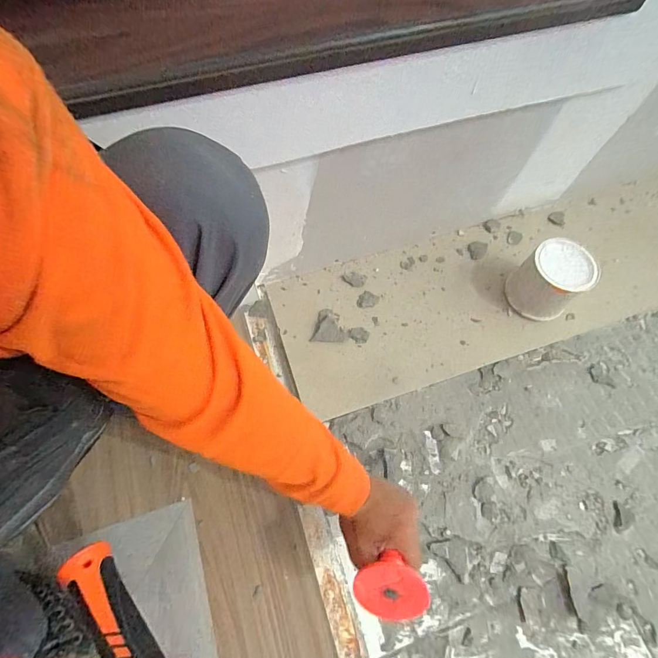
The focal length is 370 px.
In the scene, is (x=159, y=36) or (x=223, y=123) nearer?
(x=159, y=36)

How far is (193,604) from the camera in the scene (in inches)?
20.36

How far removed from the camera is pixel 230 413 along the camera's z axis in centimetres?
31.3

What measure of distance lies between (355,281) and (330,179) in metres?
0.23

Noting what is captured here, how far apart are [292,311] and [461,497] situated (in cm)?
42.1

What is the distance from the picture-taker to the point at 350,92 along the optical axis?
0.40m

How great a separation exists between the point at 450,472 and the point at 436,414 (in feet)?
0.31

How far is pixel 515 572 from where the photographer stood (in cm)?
54.5

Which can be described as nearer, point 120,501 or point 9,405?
point 9,405

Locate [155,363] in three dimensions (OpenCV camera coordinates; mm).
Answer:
(-110, 22, 235)

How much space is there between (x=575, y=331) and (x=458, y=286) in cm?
22.9

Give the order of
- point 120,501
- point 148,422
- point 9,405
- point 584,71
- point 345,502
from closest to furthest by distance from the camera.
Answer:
point 9,405 → point 148,422 → point 345,502 → point 584,71 → point 120,501

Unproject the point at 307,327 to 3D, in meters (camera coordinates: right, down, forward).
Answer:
(-0.040, -0.003, 0.671)

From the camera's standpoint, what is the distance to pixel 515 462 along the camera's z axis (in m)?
0.61

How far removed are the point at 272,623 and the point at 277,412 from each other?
36.6 centimetres

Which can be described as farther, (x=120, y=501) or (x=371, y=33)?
(x=120, y=501)

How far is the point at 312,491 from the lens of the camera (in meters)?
0.41

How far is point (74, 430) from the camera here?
27.0cm

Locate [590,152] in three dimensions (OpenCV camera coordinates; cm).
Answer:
(47.7, -32.3, 67.5)

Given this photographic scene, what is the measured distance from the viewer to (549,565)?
0.55 m

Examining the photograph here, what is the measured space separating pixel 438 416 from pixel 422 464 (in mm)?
84

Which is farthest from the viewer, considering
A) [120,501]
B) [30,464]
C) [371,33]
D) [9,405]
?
[120,501]

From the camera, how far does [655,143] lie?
2.360 feet
